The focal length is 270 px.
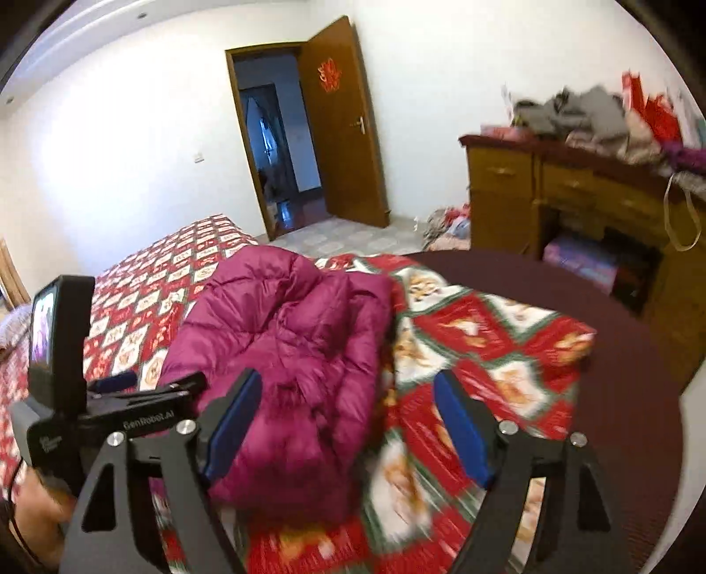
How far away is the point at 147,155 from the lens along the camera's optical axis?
1598 millimetres

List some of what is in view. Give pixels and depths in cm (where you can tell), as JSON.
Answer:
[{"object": "wooden dresser", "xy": [574, 199]}, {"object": "open wooden door", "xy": [349, 128], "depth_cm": 203.9}, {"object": "bedspread", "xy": [486, 353], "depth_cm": 25.2}, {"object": "floor", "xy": [390, 237], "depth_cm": 213.6}, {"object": "jacket", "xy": [287, 349], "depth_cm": 22.0}]

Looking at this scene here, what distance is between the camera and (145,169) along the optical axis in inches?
64.67

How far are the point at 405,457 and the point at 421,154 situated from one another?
1947 mm

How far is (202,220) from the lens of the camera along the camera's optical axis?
53.15 inches

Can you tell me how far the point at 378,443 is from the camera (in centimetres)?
20.3

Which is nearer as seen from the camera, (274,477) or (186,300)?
(274,477)

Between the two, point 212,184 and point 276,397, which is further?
point 212,184

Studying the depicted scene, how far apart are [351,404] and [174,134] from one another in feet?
8.46

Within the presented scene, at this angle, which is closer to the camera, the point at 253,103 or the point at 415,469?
the point at 415,469

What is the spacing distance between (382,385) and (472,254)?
335mm

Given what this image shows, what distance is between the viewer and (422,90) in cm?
132.4

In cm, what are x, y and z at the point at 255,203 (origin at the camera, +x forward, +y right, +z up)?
(239.2, -86.0, 93.3)

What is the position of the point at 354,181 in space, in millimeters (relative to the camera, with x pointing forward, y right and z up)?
(2392, 90, 1127)

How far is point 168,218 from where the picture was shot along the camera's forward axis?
1946mm

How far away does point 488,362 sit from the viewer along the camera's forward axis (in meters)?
0.24

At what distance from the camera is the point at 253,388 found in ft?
0.33

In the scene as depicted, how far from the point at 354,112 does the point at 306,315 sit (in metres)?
2.27
